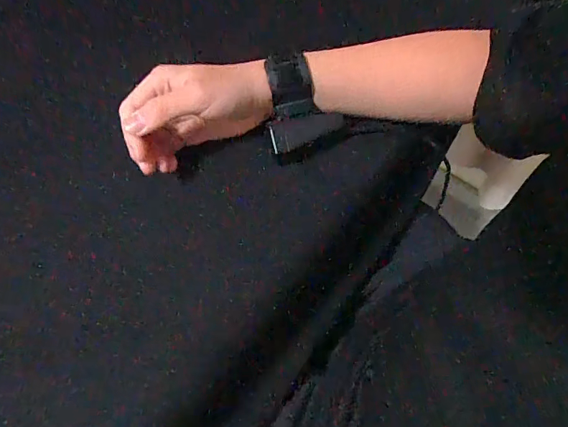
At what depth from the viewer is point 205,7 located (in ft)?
1.835

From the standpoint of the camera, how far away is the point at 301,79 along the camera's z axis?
36.2 cm

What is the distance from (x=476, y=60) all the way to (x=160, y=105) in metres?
0.285

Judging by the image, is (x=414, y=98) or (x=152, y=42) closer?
(x=414, y=98)

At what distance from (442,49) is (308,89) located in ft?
0.442

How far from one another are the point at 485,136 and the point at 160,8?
476mm

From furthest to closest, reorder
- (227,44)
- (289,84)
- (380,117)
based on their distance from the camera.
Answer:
(227,44) > (380,117) > (289,84)

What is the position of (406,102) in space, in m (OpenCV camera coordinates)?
(0.115, -0.108, 0.392)

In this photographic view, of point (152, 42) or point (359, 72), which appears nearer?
point (359, 72)

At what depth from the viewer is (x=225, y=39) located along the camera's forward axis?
2.033 ft

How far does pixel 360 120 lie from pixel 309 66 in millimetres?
73

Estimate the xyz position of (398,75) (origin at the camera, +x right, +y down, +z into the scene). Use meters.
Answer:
(0.106, -0.131, 0.385)

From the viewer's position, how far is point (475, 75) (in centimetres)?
38.3

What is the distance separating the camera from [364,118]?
395mm

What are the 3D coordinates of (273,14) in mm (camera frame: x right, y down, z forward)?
(-14, -274, 561)

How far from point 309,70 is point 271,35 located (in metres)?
0.285

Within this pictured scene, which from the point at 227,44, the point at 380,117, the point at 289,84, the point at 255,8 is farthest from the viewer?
the point at 227,44

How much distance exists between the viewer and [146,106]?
316 millimetres

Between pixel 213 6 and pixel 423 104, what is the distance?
33.1cm

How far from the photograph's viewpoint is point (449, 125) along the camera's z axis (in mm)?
394

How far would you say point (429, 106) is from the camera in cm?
39.4

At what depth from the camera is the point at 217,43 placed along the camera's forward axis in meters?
0.629

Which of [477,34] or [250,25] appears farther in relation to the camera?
[250,25]
